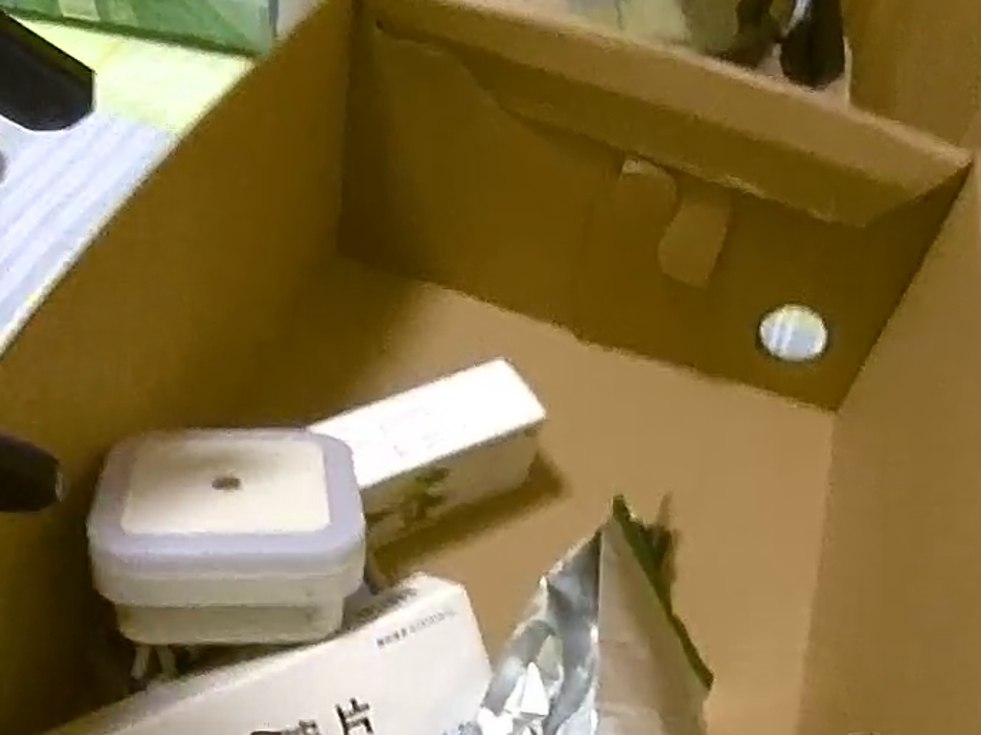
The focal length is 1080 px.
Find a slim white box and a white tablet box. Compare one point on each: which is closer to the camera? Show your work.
Slim white box: at (454, 430), depth: about 32.2 cm
White tablet box: at (395, 679), depth: about 25.5 cm
Compare the depths: 25.5 < 32.2
Closer: white tablet box
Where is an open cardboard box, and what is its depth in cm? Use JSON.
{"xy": [927, 423], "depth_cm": 29.5}
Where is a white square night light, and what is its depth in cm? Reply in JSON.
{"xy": [225, 530], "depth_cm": 23.3}
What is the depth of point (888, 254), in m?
0.34
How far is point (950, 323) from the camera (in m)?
0.30
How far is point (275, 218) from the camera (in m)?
0.33
